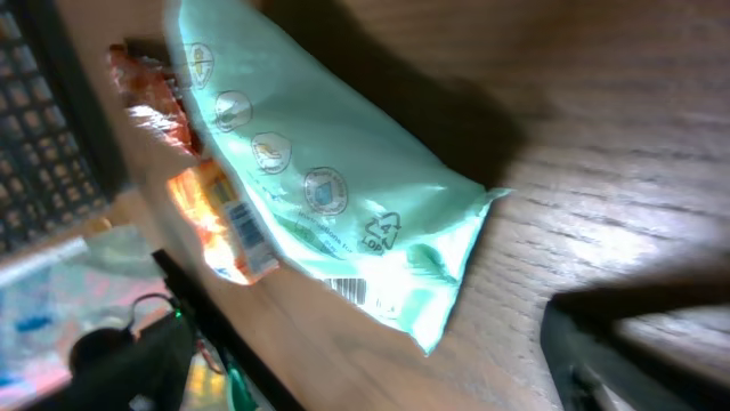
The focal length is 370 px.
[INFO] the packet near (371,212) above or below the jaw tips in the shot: above
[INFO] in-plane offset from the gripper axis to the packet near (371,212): right by 0.2 cm, then up by 3.3 cm
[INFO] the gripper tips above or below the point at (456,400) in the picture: above
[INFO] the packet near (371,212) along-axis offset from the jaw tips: 0.6 cm
